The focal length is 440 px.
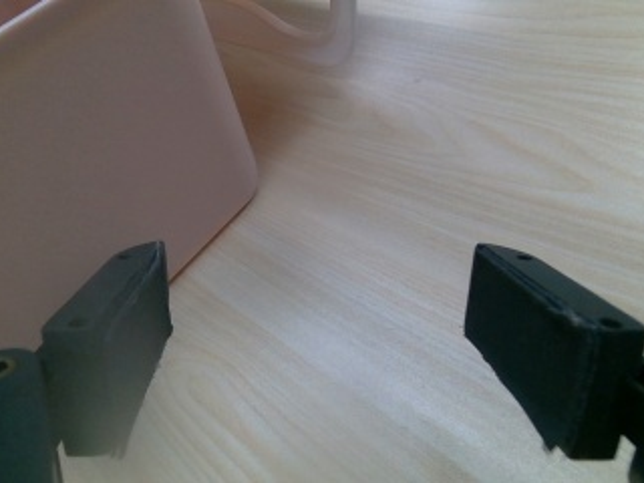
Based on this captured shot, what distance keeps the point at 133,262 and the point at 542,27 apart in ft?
0.945

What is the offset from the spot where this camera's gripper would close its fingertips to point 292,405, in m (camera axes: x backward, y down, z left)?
(-0.059, 0.056, 0.009)

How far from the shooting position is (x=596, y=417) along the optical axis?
0.245ft

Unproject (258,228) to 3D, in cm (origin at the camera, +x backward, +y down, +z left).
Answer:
(-22.7, -0.7, 3.4)

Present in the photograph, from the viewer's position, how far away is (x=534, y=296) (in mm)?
82

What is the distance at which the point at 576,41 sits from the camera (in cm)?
26.4

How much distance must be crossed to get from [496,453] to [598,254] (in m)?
0.092

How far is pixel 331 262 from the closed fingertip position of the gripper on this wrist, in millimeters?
95

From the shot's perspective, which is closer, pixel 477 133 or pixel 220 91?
pixel 220 91

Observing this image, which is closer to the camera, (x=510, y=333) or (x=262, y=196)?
(x=510, y=333)

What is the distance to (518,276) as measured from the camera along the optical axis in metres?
0.087

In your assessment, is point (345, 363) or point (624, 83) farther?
point (624, 83)

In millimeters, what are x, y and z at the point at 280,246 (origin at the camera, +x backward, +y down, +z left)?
(-218, 3, 21)

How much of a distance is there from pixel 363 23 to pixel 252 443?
0.284 metres

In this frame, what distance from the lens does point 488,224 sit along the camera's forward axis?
0.672 ft

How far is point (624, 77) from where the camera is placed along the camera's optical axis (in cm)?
24.1

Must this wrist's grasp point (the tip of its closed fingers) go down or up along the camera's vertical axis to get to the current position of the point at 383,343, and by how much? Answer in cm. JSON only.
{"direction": "down", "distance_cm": 3.3}

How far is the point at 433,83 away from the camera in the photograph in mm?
267

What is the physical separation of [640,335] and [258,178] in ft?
0.665

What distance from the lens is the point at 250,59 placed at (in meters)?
0.314

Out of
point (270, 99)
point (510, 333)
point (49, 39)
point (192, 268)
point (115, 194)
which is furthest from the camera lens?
point (270, 99)

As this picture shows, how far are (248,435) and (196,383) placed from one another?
1.32 inches

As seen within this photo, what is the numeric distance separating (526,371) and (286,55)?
266 mm

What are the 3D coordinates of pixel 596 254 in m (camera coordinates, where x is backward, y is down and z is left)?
(-0.188, 0.005, -0.111)

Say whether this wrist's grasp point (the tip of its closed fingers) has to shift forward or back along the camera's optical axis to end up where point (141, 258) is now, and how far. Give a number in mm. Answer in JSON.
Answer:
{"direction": "back", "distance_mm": 25}

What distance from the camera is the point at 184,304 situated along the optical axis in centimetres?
20.7

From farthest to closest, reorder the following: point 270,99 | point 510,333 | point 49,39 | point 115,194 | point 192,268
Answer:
point 270,99
point 192,268
point 115,194
point 49,39
point 510,333
